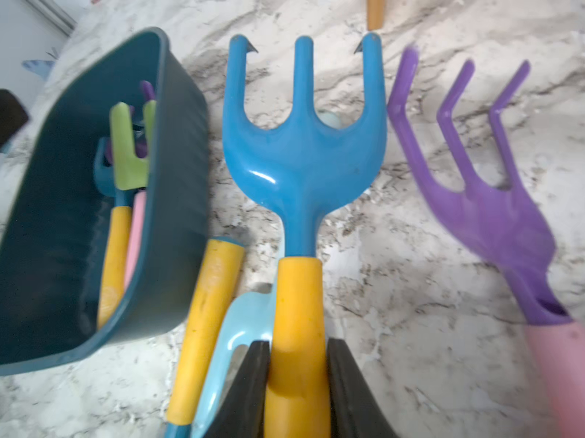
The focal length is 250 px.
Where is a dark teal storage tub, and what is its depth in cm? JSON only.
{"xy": [37, 317], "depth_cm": 19.3}
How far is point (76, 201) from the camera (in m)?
0.244
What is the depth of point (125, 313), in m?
0.123
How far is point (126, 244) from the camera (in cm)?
19.9
